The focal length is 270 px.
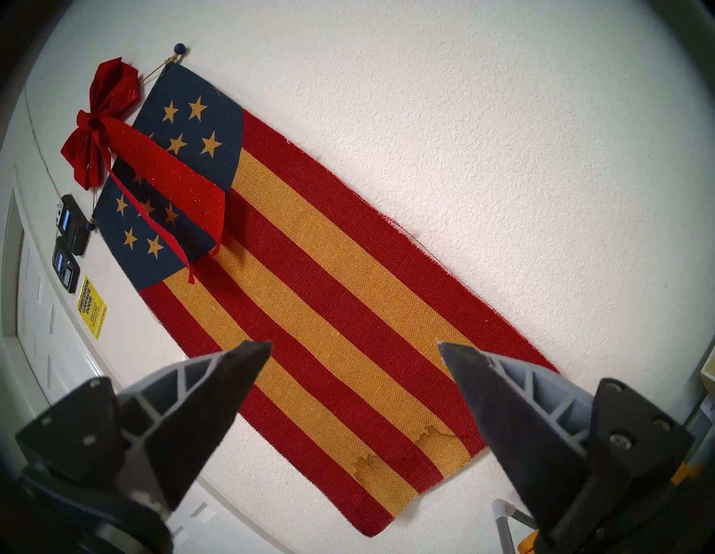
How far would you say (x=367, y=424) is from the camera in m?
0.338

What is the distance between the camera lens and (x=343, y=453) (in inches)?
13.49

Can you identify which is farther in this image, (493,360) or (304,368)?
(304,368)

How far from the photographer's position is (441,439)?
316 millimetres

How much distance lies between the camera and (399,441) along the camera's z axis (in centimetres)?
33.1

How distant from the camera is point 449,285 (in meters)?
0.291

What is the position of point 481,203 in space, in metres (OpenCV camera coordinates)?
(0.137, -0.079, 0.288)

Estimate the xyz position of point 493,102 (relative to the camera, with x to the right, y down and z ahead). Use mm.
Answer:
(152, -191, 273)

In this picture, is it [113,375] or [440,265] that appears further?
[113,375]

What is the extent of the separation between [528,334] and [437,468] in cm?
19.9

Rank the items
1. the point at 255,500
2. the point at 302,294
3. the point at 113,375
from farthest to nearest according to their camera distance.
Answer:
the point at 113,375, the point at 255,500, the point at 302,294

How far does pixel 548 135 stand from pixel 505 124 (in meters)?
0.050

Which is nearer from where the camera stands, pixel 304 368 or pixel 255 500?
pixel 304 368

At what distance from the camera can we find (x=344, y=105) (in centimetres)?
31.1

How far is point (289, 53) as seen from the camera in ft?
1.047

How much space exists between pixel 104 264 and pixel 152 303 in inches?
6.59

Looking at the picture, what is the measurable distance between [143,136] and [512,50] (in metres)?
0.507

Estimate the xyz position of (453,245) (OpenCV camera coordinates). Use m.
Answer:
(0.110, -0.034, 0.300)

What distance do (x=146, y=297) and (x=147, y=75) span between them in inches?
15.34

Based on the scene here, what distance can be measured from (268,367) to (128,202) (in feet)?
1.190

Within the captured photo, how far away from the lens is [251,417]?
1.165ft

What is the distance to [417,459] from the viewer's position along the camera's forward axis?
1.065ft

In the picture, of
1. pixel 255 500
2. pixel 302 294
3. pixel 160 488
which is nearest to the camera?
pixel 160 488
